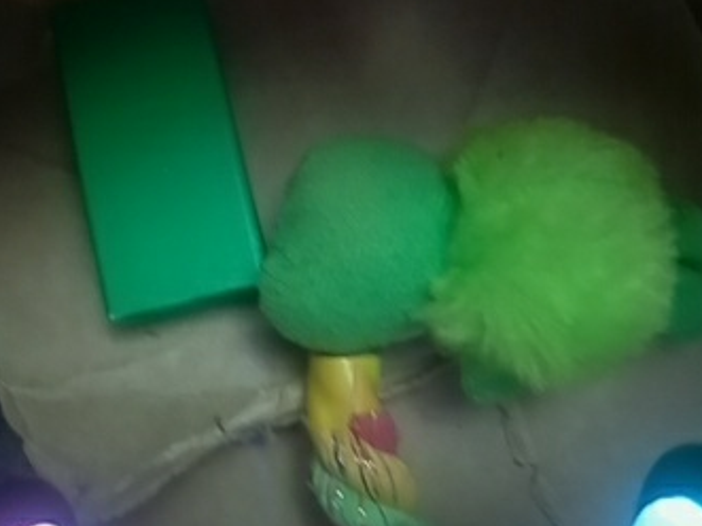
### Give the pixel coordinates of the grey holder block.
can't see any grey holder block

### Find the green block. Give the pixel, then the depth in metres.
155,151, 0.13 m

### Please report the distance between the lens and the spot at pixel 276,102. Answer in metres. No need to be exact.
0.14

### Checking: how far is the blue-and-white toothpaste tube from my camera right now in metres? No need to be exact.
no blue-and-white toothpaste tube in view

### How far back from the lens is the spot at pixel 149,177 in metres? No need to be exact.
0.13

